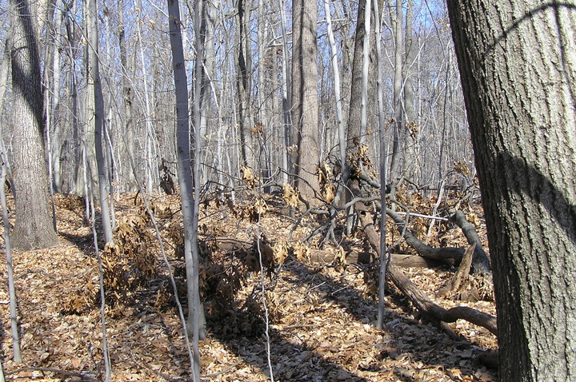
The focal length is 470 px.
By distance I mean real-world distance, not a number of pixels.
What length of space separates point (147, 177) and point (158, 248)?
15.0 meters

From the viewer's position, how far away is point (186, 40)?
11.4m

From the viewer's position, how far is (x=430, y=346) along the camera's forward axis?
4.42m

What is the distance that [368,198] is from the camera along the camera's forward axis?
6325 millimetres

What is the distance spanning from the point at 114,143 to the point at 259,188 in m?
24.0

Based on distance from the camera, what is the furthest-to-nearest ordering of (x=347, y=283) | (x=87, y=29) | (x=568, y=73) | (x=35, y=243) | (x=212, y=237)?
1. (x=35, y=243)
2. (x=87, y=29)
3. (x=347, y=283)
4. (x=212, y=237)
5. (x=568, y=73)

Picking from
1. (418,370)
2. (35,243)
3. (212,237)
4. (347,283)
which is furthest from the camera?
(35,243)

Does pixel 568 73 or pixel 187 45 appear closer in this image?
pixel 568 73

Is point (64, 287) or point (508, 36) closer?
point (508, 36)

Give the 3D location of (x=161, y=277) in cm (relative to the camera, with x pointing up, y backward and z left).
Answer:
(-131, -722, 191)

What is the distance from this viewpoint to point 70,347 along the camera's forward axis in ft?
16.9

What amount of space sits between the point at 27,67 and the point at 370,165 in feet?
22.2

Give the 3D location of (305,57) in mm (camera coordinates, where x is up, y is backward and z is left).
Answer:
(2782, -9702, -363)

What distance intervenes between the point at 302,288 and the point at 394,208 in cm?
192

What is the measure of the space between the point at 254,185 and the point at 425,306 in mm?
2215

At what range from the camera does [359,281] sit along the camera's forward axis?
639 centimetres

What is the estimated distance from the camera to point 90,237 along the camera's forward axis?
10.3 m

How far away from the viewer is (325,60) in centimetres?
2640

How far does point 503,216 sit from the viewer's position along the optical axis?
166cm

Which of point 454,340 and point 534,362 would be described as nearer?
point 534,362

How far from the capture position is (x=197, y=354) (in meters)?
3.24

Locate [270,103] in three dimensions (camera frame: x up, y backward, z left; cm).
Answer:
(445, -2371, 90)

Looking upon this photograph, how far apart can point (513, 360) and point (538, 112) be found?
921mm
